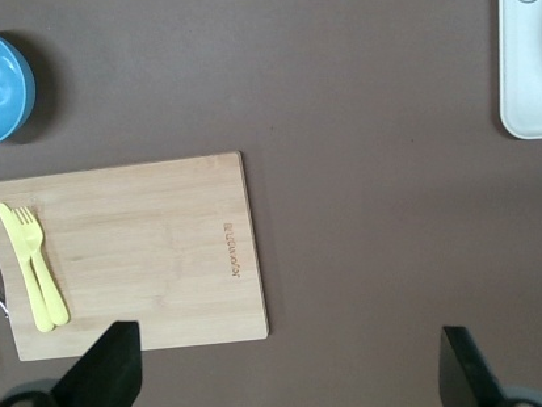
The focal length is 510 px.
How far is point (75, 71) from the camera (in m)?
0.604
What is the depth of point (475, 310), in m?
0.639
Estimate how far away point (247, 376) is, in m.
0.664
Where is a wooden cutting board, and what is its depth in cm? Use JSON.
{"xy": [151, 242], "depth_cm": 62.4}
